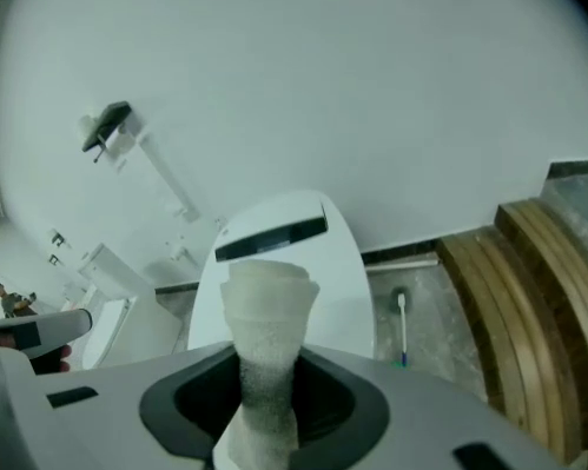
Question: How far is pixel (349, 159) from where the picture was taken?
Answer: ~571 millimetres

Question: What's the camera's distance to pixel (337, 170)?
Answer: ~597 millimetres

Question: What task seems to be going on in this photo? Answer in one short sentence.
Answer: A toilet seems to be being wiped clean with a white cloth or wipe.

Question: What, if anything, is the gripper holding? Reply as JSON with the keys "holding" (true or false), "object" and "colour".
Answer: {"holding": true, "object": "cloth or wipe", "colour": "white"}

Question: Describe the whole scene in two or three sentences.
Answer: A wide-angle view shows a bathroom-like space with pale walls, a grey floor and a white toilet-like fixture with a rounded top and a dark panel. In the foreground, a gripper with dark jaws pinches a white cloth or wipe, and part of another light-coloured device is visible at the left edge. A brush with a white handle lies on the floor, and curved brown steps or ledges rise on the right.

